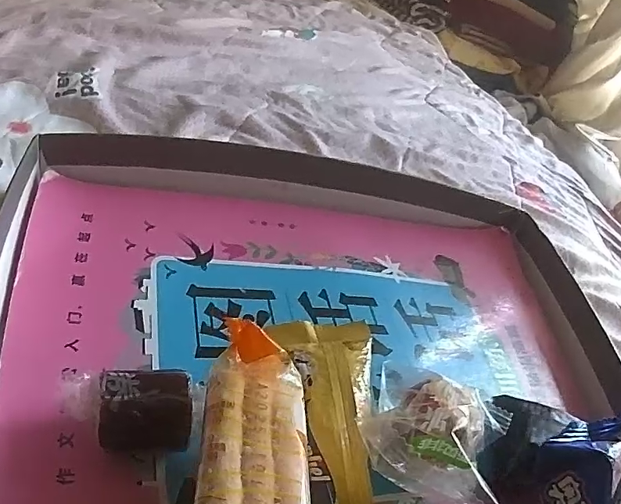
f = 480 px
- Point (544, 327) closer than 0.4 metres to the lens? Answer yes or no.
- yes
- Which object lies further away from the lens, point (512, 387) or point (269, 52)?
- point (269, 52)
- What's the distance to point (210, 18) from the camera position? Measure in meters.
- 0.546 metres
